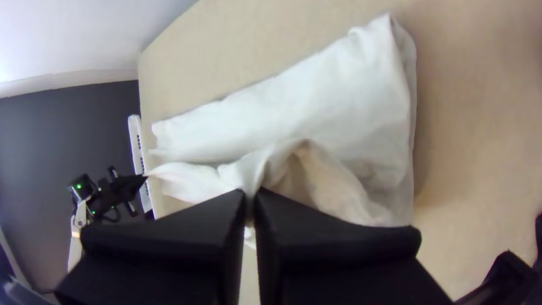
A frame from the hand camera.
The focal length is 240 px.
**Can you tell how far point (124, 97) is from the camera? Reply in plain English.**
About 145.3 cm from the camera.

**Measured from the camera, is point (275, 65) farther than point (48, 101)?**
no

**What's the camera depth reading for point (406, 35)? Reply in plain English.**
Roughly 13.0 cm.

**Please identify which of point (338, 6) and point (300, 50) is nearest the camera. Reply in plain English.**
Point (338, 6) is nearer the lens.

